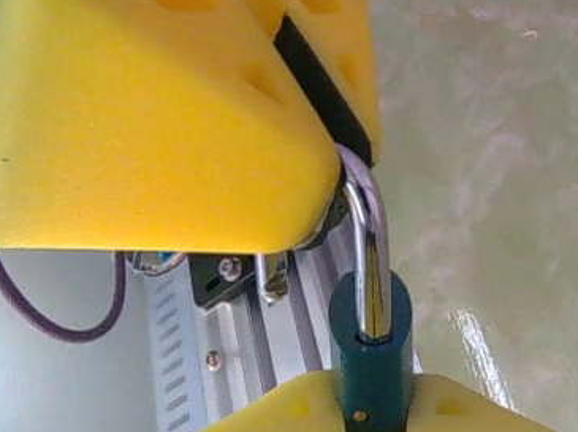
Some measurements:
What is the depth separation between the spot at 235,114 and the spot at 143,337, the farther of the two in mm? Tell me briefly. Answer: Around 347 millimeters, I think.
Along the viewing direction, how far away is the spot at 357,413 in mm? Tell me briefly. Answer: Approximately 78 millimeters.
checking depth order, the spot at 133,329 or the spot at 407,116 nearer the camera? Tell me briefly. Answer: It's the spot at 407,116.
From where the camera stands, is the spot at 410,15 or the spot at 442,178 closer? Tell me briefly. Answer: The spot at 442,178 is nearer.
Distance, the spot at 442,178 to the spot at 410,15 in mm? Tell me briefly. Answer: 108 millimeters or so.
What's the straight distance from the spot at 235,114 over to the spot at 357,413 in mm? Tell me briefly. Answer: Somewhere around 40 millimeters.
